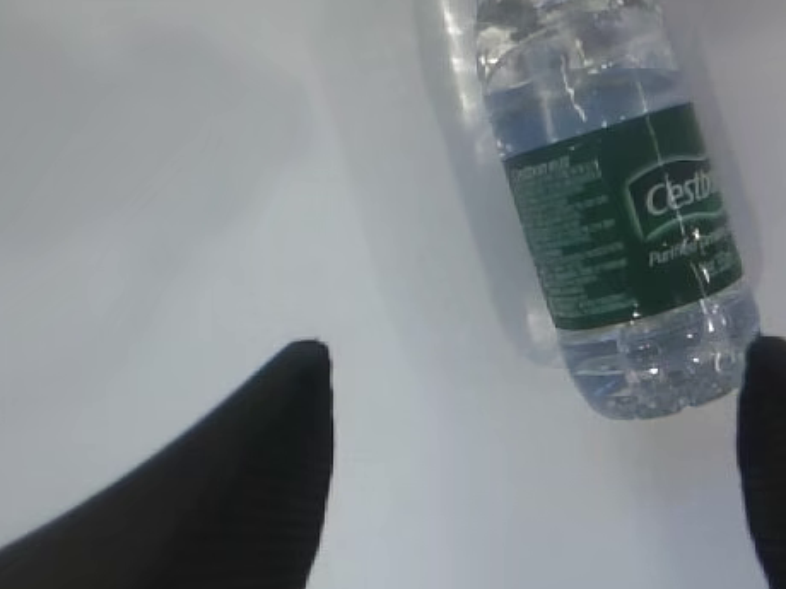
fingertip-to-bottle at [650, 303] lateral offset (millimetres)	33 right
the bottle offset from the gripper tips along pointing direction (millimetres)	100
